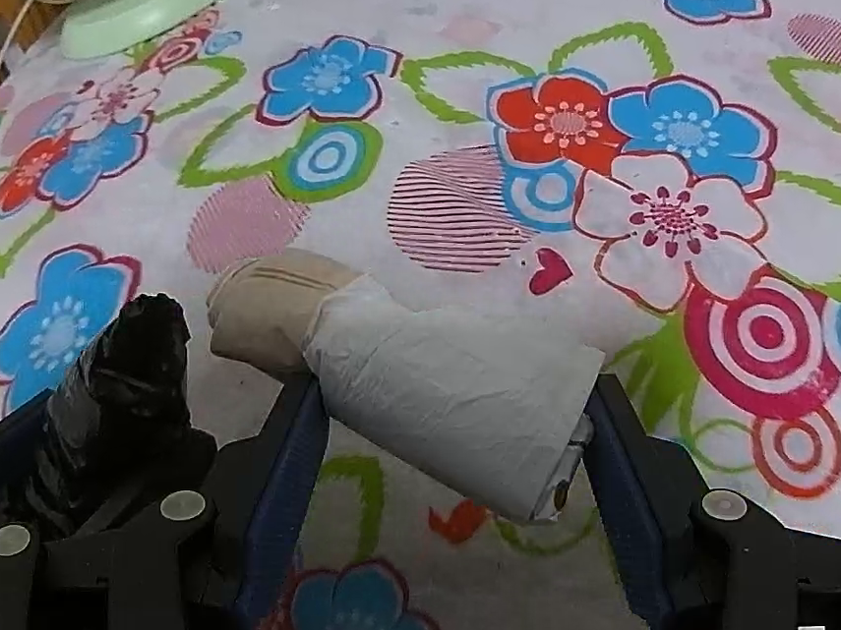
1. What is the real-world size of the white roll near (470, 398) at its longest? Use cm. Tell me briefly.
Somewhere around 5.6 cm.
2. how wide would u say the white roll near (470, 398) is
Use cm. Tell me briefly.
About 3.1 cm.
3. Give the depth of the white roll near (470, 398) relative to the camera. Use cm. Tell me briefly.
It's about 10.5 cm away.
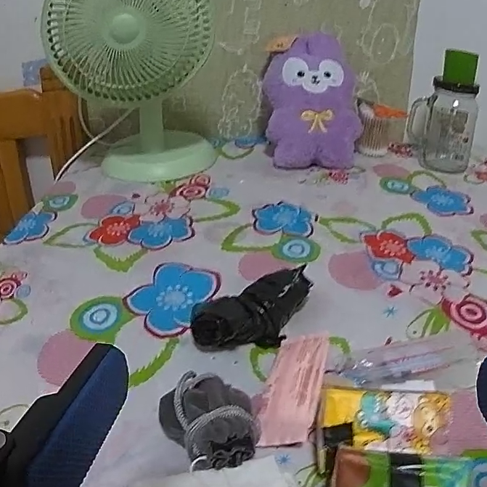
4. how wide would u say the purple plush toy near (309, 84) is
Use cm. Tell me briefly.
About 12.4 cm.
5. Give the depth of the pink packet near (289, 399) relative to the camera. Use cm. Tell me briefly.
It's about 26.4 cm away.
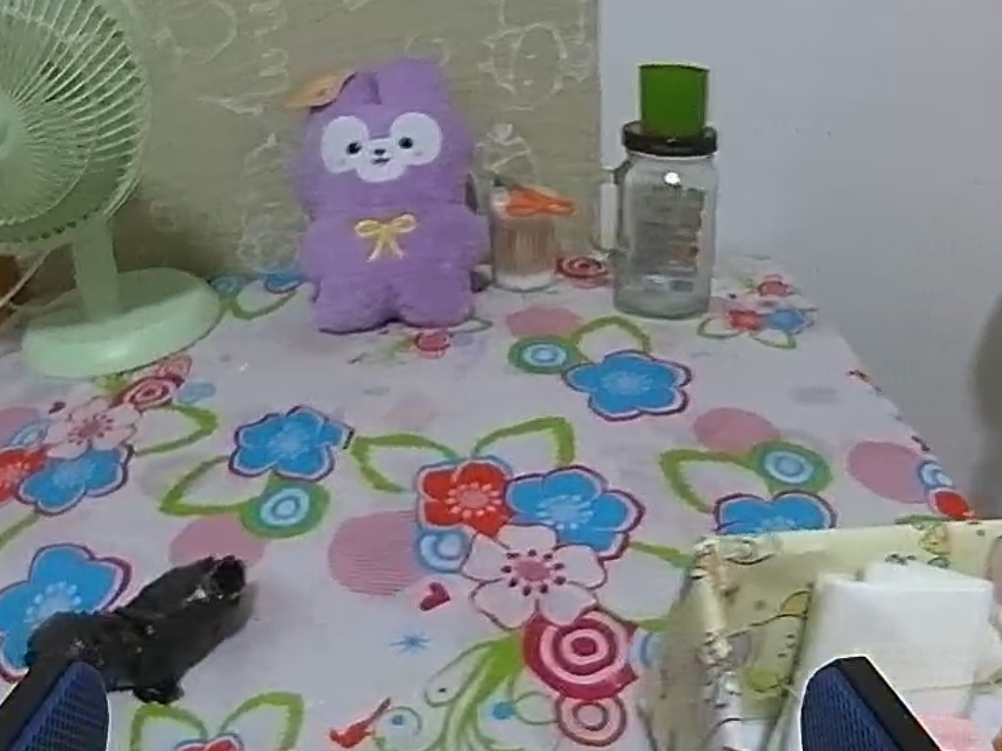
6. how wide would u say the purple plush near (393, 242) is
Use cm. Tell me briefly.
About 12.5 cm.
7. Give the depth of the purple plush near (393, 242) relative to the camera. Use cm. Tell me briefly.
It's about 60.4 cm away.
